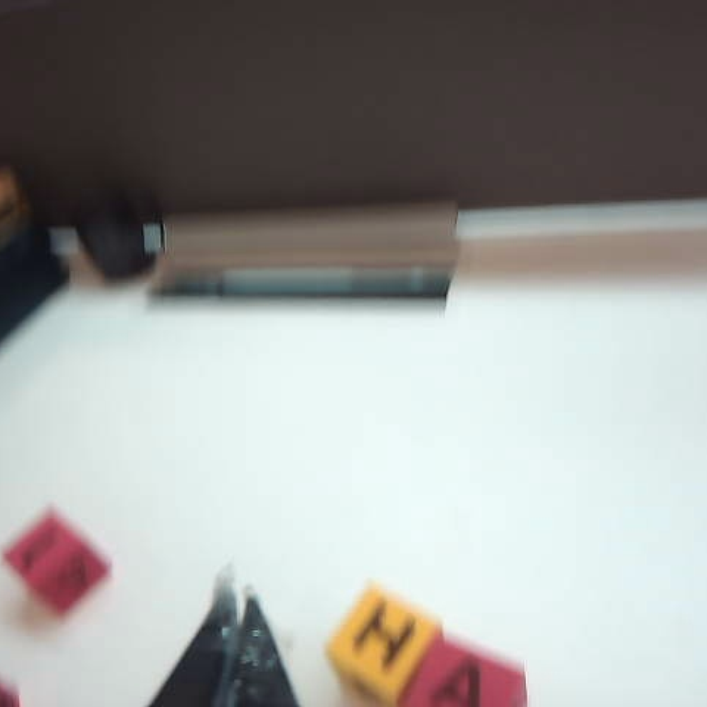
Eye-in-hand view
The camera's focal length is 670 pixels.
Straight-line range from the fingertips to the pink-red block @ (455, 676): 308 millimeters.
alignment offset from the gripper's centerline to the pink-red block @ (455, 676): Right 88 millimeters, down 252 millimeters.
